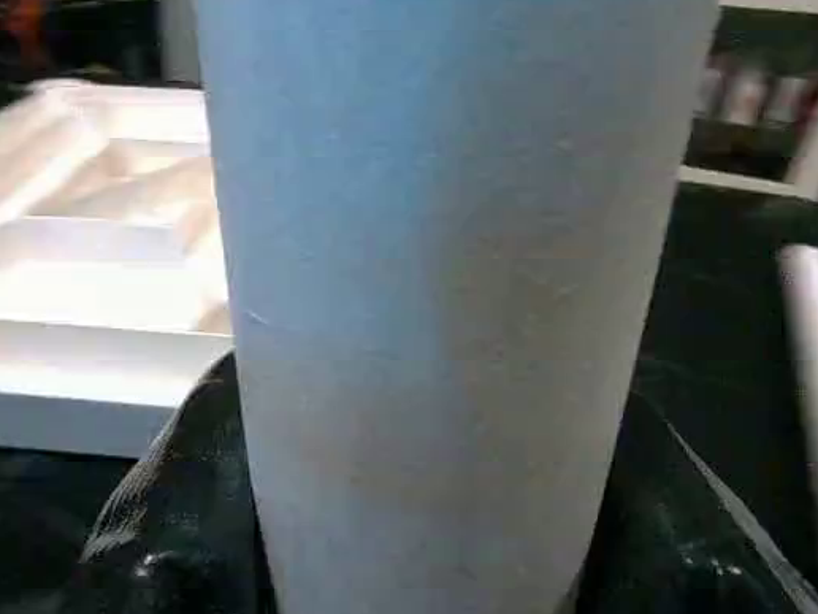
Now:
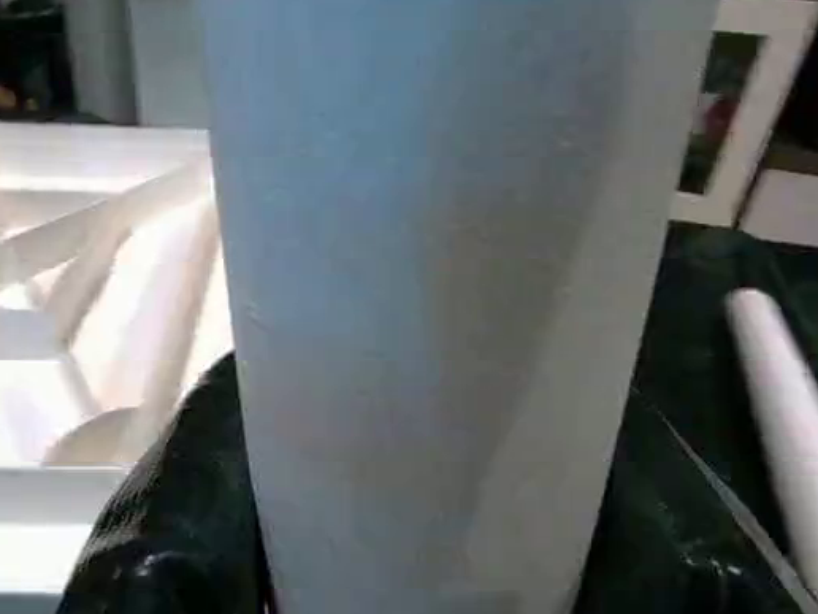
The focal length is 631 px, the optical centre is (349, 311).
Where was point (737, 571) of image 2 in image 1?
on the gripper
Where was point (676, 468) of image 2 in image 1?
on the gripper
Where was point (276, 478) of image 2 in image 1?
on the gripper
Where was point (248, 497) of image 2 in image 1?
on the gripper
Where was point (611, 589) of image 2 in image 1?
on the gripper
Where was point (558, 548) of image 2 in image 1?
on the gripper
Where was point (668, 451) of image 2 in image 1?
on the gripper
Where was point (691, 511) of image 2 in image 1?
on the gripper
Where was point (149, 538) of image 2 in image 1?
on the gripper
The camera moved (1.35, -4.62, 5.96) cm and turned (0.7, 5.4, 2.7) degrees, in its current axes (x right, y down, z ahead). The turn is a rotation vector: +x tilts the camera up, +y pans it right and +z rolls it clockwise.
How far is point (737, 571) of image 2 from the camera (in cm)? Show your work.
Match in image 1: it moves with the camera, so can't triangulate
Depth by eye ≈ 5.7 cm
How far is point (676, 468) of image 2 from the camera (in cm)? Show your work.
Match in image 1: it moves with the camera, so can't triangulate
Depth by eye ≈ 7.0 cm
